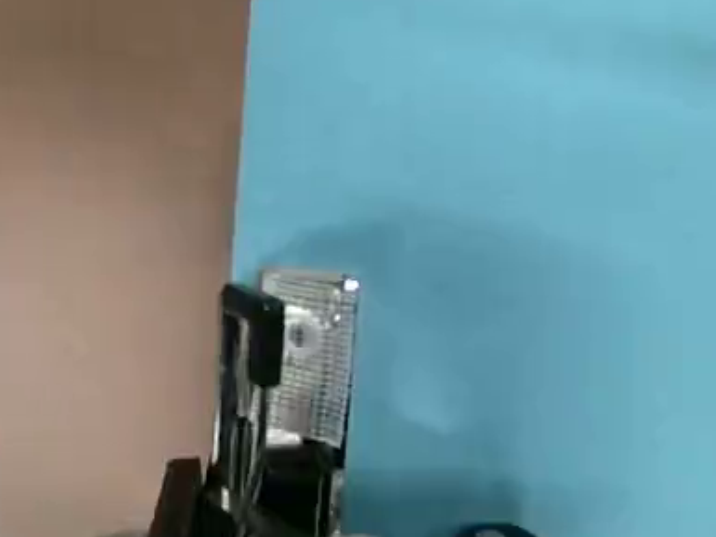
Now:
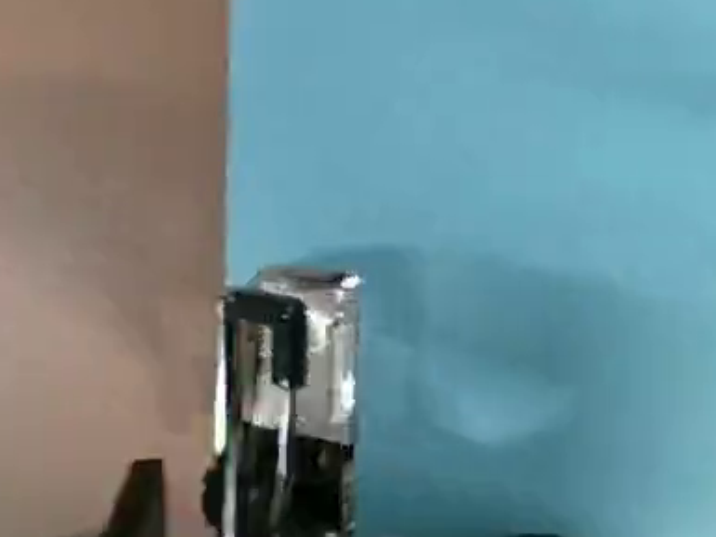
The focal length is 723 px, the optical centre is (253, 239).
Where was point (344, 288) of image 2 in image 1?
moved
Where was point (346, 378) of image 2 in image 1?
moved
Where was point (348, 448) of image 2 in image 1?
moved
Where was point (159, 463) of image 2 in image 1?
on the gripper
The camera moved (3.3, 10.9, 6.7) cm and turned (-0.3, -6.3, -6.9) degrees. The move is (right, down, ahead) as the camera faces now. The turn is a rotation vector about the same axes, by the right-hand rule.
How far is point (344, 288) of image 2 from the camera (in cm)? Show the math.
In image 1: it moved, so can't triangulate
Estimated depth ≈ 12.2 cm
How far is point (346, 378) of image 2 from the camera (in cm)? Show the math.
In image 1: it moved, so can't triangulate
Estimated depth ≈ 12.0 cm
